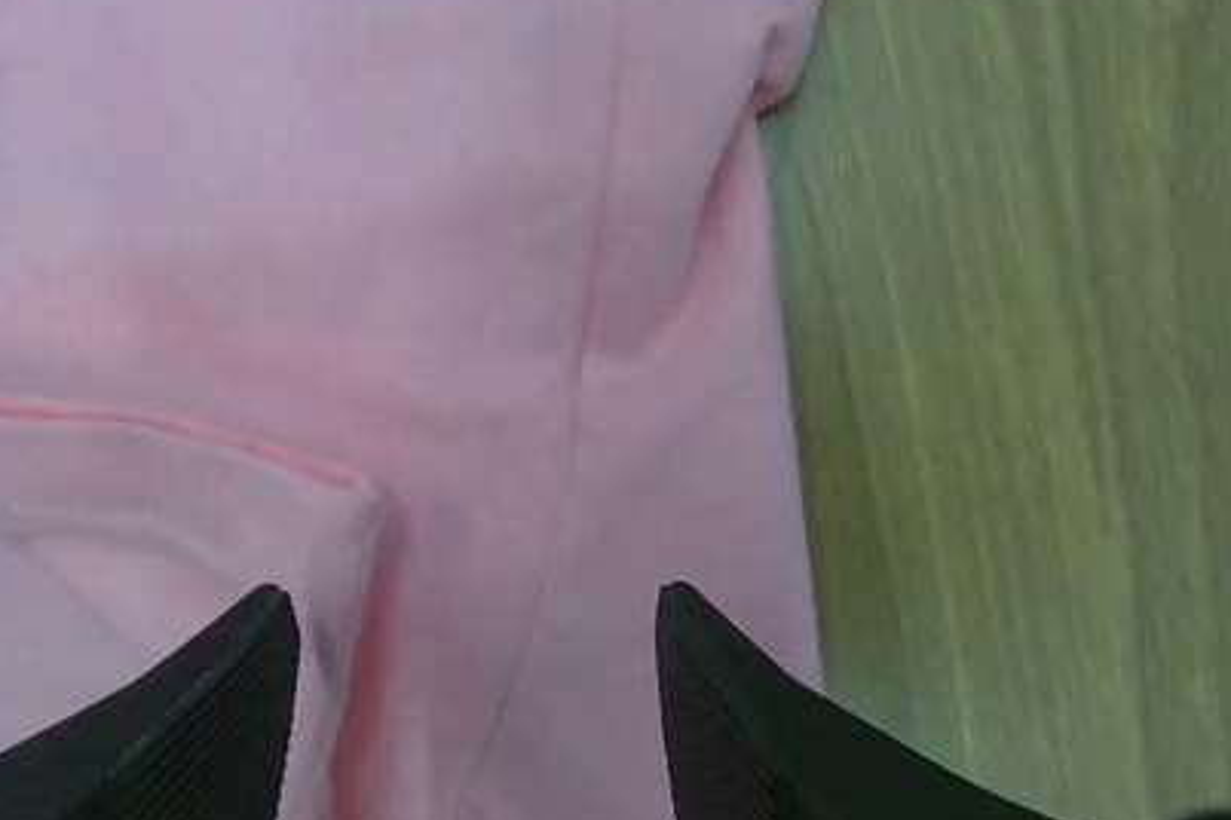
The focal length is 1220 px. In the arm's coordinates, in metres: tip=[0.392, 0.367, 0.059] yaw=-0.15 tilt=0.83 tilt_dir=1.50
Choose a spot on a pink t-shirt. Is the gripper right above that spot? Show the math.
Pink t-shirt: at (136, 163)
Where the gripper would land: (499, 572)
Gap right in the picture ≈ -0.054 m
Gap up in the picture ≈ 0.063 m
Picture right, in the arm's axes = (cos(yaw), sin(yaw)) = (cos(-0.15), sin(-0.15)) = (0.989, -0.149)
Picture up, in the arm's axes = (-sin(yaw), cos(yaw)) = (0.149, 0.989)
Move = gap right * picture right + gap up * picture up = -0.054 * (0.989, -0.149) + 0.063 * (0.149, 0.989) = (-0.044, 0.070) m
Goal = tip + move = (0.392, 0.367) + (-0.044, 0.070) = (0.348, 0.437) m
Length of the move = sqrt((-0.044)^2 + 0.070^2) = 0.083 m
Lined up (within 0.02 m)? 0.083 >= 0.02, so no
